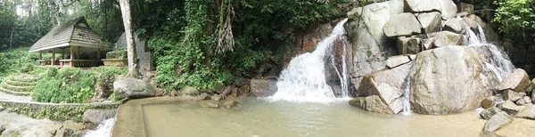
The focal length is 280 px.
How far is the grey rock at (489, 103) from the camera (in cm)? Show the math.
Edges: (481, 105), (496, 100)
Real span ≈ 37.2 cm
Span in pixels = √((496 - 481)² + (105 - 100)²) = 16 px
Distance = focal length · real span / span in pixels = 280 · 37.2 / 16 = 651.0 cm
